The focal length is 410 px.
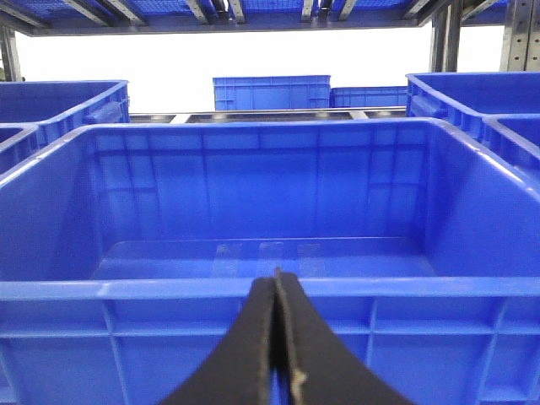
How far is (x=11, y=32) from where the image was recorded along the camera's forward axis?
1.817m

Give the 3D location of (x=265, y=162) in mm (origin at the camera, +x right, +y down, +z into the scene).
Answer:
(-9, -38, 498)

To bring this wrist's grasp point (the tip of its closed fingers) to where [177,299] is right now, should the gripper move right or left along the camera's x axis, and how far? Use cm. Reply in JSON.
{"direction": "left", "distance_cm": 4.8}

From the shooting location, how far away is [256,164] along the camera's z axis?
500 millimetres

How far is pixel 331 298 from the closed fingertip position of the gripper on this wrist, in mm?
98

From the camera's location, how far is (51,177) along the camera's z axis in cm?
40.8

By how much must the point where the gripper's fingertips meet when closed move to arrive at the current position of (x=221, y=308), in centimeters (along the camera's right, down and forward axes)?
(-2.7, 2.7, 9.4)

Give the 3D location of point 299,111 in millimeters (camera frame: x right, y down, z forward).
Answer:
(71, -224, 1131)

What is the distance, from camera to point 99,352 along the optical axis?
8.89 inches

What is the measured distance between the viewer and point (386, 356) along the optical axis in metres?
0.227

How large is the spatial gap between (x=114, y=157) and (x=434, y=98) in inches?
17.97

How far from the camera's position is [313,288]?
8.16 inches

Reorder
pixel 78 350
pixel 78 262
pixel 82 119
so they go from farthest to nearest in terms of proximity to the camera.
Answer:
pixel 82 119
pixel 78 262
pixel 78 350

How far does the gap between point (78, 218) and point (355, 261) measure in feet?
1.045

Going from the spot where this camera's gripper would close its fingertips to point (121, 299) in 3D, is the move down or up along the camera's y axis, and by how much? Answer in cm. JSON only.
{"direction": "down", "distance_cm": 2.0}

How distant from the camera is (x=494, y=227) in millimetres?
348

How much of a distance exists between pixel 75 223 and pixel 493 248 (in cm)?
41.1

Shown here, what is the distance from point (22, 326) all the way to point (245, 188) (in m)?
0.318

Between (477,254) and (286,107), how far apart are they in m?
1.139

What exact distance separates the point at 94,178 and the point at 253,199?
190 mm

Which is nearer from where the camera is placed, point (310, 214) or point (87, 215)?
point (87, 215)

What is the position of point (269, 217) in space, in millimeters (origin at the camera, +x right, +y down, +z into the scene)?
(-5, 30, 528)

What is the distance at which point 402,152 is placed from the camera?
1.614 feet

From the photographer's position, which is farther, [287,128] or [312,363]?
[287,128]

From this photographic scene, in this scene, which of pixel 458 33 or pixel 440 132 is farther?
pixel 458 33

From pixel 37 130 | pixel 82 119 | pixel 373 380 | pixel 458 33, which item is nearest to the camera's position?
pixel 373 380

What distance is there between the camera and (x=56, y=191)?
1.363 feet
